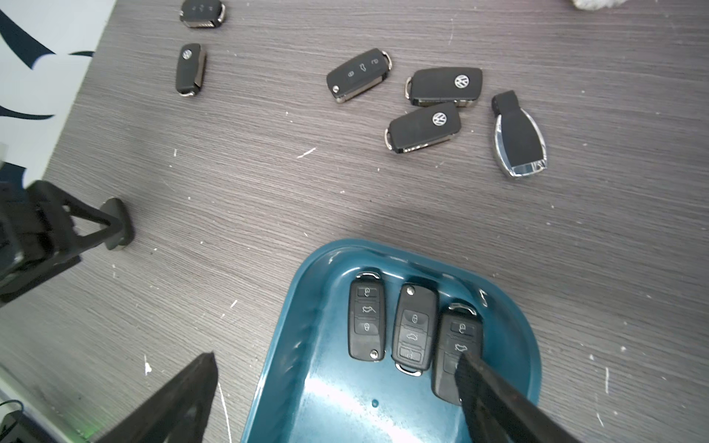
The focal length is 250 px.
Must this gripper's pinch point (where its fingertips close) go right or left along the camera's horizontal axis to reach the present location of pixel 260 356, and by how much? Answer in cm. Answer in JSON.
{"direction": "left", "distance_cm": 8.7}

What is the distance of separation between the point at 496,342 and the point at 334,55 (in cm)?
31.2

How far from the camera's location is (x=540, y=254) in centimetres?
20.6

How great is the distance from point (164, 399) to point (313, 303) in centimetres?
15.3

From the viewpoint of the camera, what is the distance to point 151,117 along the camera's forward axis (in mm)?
359

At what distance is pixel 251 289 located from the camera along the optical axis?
10.67 inches

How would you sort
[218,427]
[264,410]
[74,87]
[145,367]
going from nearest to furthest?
[264,410], [218,427], [145,367], [74,87]

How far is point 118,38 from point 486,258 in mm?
626

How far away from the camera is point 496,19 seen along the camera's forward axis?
0.248 metres

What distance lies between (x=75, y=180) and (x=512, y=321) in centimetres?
57.8

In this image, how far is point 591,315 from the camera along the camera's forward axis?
19.1cm

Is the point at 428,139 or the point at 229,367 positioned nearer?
the point at 428,139

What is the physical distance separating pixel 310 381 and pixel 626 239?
0.283 m

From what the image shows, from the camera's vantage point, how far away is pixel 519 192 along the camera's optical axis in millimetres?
219

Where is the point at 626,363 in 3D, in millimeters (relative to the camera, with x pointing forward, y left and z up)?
(181, -207, -96)

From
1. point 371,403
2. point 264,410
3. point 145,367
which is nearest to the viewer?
point 264,410

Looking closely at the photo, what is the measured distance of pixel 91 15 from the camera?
0.433 m

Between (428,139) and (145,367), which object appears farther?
(145,367)

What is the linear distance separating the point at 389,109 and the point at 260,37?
0.206 m

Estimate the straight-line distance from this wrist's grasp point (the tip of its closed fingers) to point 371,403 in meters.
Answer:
0.155

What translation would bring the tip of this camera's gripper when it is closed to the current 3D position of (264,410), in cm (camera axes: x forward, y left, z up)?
(9.1, 6.0, -8.1)

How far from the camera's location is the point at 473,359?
86 millimetres

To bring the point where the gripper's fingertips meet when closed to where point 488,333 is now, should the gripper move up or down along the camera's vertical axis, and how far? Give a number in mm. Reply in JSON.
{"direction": "down", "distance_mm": 27}

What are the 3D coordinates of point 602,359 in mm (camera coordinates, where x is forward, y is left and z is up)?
(185, -193, -95)

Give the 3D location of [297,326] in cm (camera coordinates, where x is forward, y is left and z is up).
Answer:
(20.4, 3.8, -7.9)

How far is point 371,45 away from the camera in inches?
11.08

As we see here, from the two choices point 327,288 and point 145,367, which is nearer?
point 327,288
